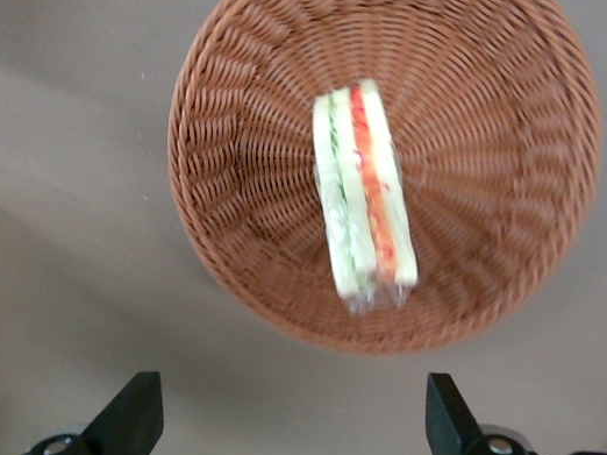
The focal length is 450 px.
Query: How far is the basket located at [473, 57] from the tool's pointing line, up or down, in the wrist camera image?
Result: In the tool frame, the basket's up/down displacement from the approach line is 15.2 centimeters up.
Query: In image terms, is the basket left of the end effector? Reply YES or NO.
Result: NO
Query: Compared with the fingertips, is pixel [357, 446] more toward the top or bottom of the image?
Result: Pixel [357, 446] is closer to the bottom edge than the fingertips.
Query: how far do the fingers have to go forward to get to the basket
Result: Depth-wise, along the approach, the basket lies in front of the fingers by 18.9 centimeters.
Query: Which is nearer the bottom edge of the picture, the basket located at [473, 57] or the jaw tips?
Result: The jaw tips are nearer the bottom of the picture than the basket located at [473, 57].
